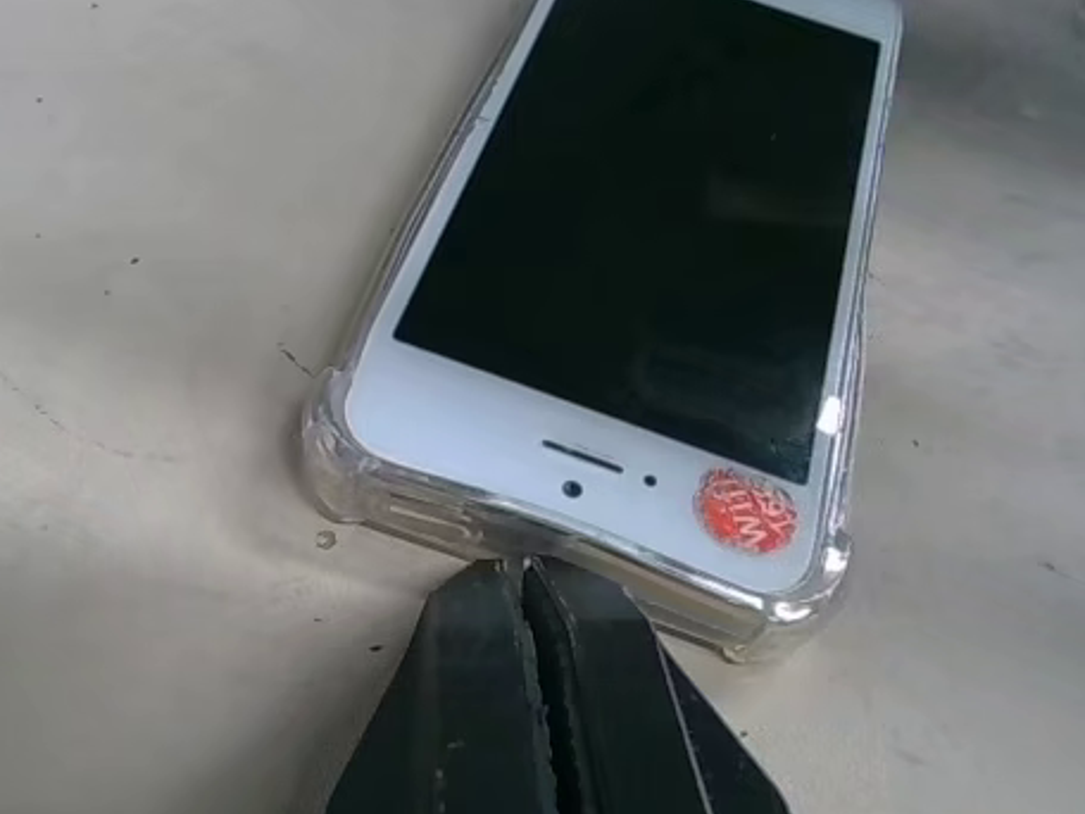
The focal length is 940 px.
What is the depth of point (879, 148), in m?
0.14
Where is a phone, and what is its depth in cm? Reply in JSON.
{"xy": [610, 341], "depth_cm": 11.2}
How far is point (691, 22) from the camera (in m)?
0.14
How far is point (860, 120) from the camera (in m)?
0.14
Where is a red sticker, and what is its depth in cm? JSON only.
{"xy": [748, 515], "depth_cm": 10.2}
